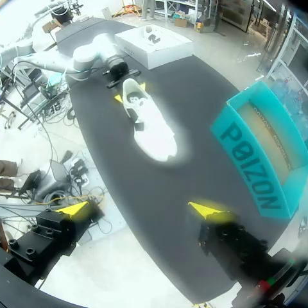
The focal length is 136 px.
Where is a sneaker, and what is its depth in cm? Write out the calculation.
Location: (147, 122)
Opposite edges: (134, 127), (160, 111)
Span in pixels = sqrt((160 - 134)^2 + (127 - 111)^2) = 31 px
Real span: about 9.3 cm
Distance = focal length * real span / span in pixels = 136 * 9.3 / 31 = 40.8 cm
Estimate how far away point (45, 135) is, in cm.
149.7
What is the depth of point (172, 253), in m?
0.34
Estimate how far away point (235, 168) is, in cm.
38.0
